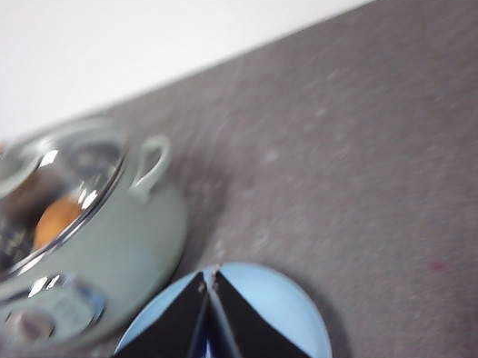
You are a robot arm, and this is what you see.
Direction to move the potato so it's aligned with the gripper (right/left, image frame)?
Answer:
right
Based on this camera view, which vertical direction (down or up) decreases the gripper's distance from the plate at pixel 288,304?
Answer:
down
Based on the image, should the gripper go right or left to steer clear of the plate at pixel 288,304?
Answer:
left
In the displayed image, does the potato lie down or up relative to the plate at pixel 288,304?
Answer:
up
